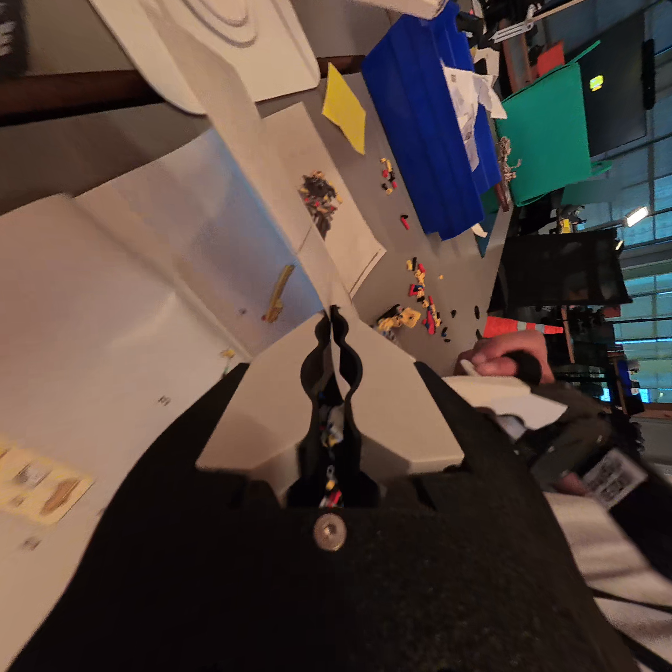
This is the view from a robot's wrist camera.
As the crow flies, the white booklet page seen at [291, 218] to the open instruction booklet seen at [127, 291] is 103 mm.
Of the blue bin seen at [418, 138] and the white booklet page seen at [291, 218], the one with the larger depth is the blue bin.
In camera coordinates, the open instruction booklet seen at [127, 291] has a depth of 159 mm.
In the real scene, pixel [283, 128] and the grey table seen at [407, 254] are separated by 254 mm, point to point.
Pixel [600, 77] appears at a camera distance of 4249 mm.
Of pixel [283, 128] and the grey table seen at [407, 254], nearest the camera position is pixel [283, 128].
